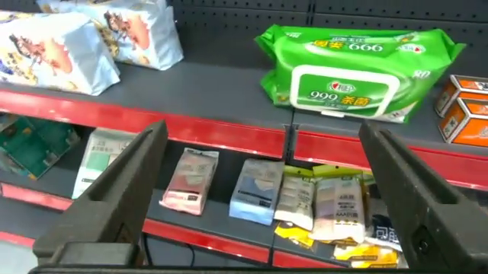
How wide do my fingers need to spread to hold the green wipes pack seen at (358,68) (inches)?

4.2 inches

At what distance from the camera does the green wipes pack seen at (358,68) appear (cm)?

27.5 centimetres

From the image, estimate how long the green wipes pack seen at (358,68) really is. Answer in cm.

20.3 centimetres

